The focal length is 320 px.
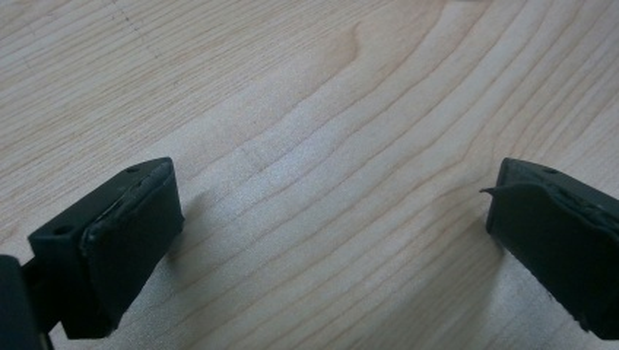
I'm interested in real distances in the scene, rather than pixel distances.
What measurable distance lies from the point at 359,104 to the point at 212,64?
0.187 feet

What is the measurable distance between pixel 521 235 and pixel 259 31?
0.112 meters

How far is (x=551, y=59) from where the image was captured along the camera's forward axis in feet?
0.392

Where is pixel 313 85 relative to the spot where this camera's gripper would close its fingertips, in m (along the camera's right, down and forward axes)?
(-0.009, -0.035, 0.003)

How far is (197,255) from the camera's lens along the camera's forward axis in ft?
0.302

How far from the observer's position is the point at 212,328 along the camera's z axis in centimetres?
8.5

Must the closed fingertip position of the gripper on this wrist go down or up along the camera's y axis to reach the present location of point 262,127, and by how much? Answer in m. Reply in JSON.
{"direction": "up", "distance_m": 0.018}

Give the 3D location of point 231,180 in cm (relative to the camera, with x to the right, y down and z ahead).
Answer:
(-2.5, 0.2, 10.1)

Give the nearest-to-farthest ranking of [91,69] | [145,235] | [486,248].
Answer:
1. [145,235]
2. [486,248]
3. [91,69]

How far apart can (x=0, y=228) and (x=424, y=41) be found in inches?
6.15

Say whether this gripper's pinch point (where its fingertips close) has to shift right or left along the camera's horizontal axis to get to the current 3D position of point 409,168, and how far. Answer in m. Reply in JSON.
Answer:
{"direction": "right", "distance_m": 0.022}

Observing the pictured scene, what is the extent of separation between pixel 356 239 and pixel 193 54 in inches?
3.61

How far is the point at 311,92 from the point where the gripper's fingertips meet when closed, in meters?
0.033

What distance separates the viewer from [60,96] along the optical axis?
0.113 metres

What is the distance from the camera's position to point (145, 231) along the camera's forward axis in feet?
0.228

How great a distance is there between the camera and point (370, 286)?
89mm

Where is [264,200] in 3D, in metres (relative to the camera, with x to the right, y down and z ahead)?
(-0.014, 0.008, 0.098)

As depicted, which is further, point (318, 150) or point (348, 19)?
point (348, 19)

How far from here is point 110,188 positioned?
0.223 feet

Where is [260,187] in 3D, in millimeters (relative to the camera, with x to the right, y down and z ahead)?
(-15, 4, 100)

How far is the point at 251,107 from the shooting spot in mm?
111

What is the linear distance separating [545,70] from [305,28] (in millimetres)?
92

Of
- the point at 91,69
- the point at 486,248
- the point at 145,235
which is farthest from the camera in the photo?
the point at 91,69

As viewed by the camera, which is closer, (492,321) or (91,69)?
(492,321)

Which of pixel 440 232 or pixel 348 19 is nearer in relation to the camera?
pixel 440 232

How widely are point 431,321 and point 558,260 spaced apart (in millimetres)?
35

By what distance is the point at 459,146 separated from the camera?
4.15 inches
